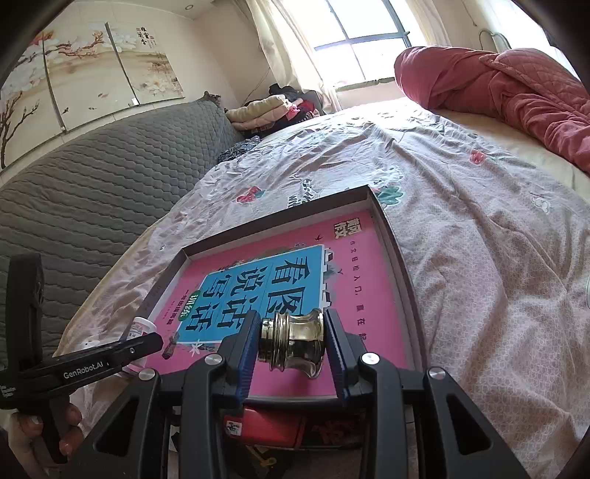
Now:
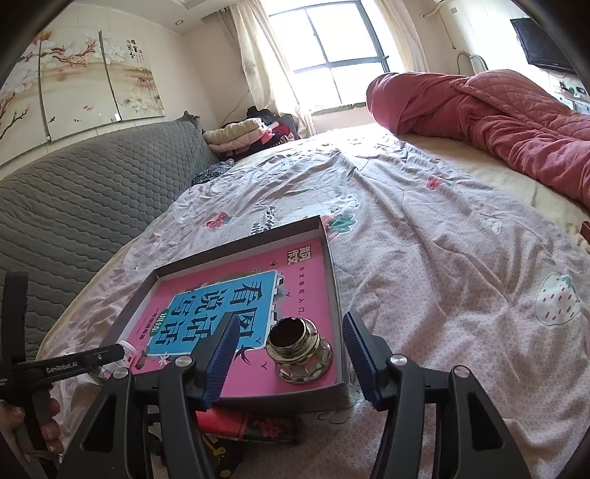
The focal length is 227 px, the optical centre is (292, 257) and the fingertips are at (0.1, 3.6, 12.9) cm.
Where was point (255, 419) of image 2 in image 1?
[314, 423]
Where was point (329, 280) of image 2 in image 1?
[385, 255]
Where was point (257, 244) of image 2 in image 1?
[297, 217]
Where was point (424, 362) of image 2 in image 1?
[494, 350]
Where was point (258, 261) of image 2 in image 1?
[300, 236]
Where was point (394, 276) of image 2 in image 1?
[455, 253]
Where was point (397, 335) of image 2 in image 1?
[467, 320]
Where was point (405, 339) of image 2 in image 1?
[480, 324]
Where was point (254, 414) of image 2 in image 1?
[312, 417]
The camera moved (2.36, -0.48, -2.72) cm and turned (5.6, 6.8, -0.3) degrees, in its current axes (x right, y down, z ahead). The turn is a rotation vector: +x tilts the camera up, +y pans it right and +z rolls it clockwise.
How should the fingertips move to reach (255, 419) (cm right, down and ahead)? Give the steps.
In image 1: (314, 423)
Lens distortion: large, but it mostly cancels out here
Corrected for the turn = (314, 423) rotated by (-5.6, -6.8, 0.3) degrees = (287, 459)
Parallax in y = 459 - 419 = 40 px
Pixels from centre = 459 - 257 = 202 px
Depth = (focal length · move down - pixels from centre · move ahead) / parallax = (227 · (-0.48) - 202 · (-2.72)) / 40 = (-108.96 - (-549.44)) / 40 = 440.48 / 40 = 11.0 cm
Right of the camera ≈ -2.2 cm
Down from the camera ≈ 9.7 cm
Offset = (right, down, depth) - fingertips = (-2.2, 9.7, 11.0) - (0.1, 3.6, 12.9) = (-2.3, 6.1, -1.9) cm
Would closing now pinch that exact spot? no
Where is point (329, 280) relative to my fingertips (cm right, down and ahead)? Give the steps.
In image 1: (385, 255)
Lens distortion: too large to triangulate
Depth ≈ 21.6 cm
Right of the camera = (x - centre x) · depth / focal length = (329 - 292) · 21.6 / 227 = 3.5 cm
Down from the camera = (y - centre y) · depth / focal length = (280 - 257) · 21.6 / 227 = 2.2 cm
Offset = (right, down, depth) - fingertips = (3.5, 2.2, 21.6) - (0.1, 3.6, 12.9) = (3.4, -1.4, 8.7) cm
Would closing now pinch that exact spot? no
